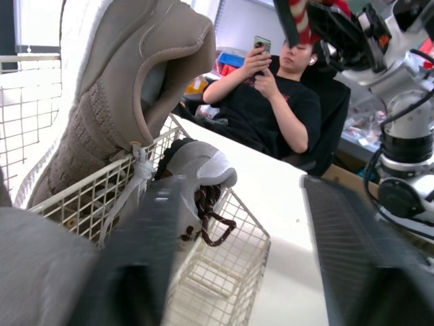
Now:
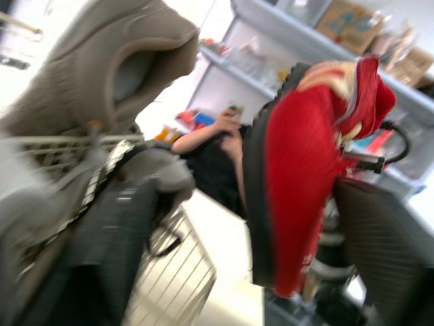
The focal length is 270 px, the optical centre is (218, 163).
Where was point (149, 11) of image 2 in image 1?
[158, 17]
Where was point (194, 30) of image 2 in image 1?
[207, 27]
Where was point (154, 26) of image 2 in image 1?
[166, 35]
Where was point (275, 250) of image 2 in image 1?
moved
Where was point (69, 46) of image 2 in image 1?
[92, 75]
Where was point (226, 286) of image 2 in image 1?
[279, 232]
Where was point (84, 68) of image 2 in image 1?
[112, 97]
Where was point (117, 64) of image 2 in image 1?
[141, 83]
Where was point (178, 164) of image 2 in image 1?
[217, 155]
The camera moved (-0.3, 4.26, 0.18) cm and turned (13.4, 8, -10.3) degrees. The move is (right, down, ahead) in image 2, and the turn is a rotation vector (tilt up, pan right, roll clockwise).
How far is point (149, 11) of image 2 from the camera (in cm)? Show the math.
Same point in image 1: (158, 17)
Lens distortion: small
With the camera's turn undone = (158, 17) rotated by (-13.4, -8, 10.3) degrees = (145, 76)
Shift in y = 76 - 11 = 65 px
Pixels from centre = 76 - 163 = -87 px
Depth = (focal length * move down - pixels from centre * move ahead) / shift = (270 * 4.26 - (-87) * 0.18) / 65 = (1150.2 - (-15.66)) / 65 = 1165.86 / 65 = 17.9 cm
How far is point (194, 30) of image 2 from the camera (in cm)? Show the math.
Same point in image 1: (207, 27)
Lens distortion: small
With the camera's turn undone = (207, 27) rotated by (-13.4, -8, 10.3) degrees = (189, 95)
Shift in y = 95 - 30 = 65 px
Pixels from centre = 95 - 163 = -68 px
Depth = (focal length * move down - pixels from centre * move ahead) / shift = (270 * 4.26 - (-68) * 0.18) / 65 = (1150.2 - (-12.24)) / 65 = 1162.44 / 65 = 17.9 cm
